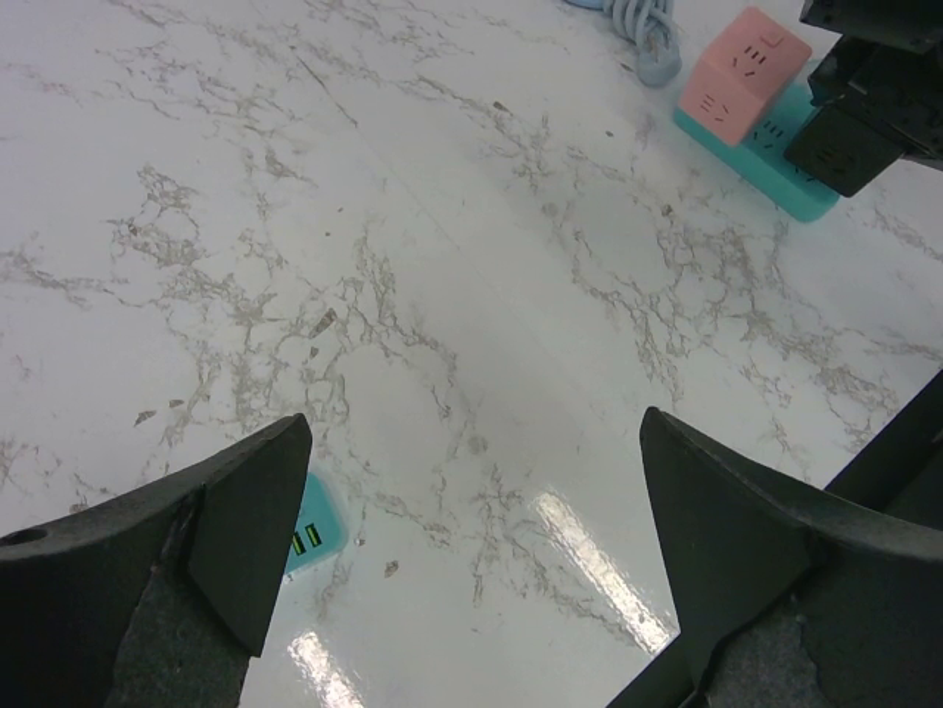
I need to know whether the small teal block at pixel column 758, row 161 is less than 9 in from the hand's fingertips.
no
Tell me the along-axis distance from the gripper's tips to the pink socket cube at pixel column 755, row 59. In inches, please.
13.5
State the lateral offset of the pink socket cube at pixel column 755, row 59 with respect to the gripper tips. In inches, please.
right: 7.8
